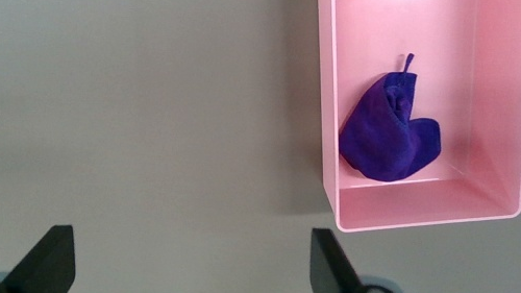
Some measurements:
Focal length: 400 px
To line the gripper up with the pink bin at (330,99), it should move 14.9 cm right and 0.8 cm up.
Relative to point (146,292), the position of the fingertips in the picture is higher.
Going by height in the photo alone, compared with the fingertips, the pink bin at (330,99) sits higher.
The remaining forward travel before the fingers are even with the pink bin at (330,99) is 34.5 cm.
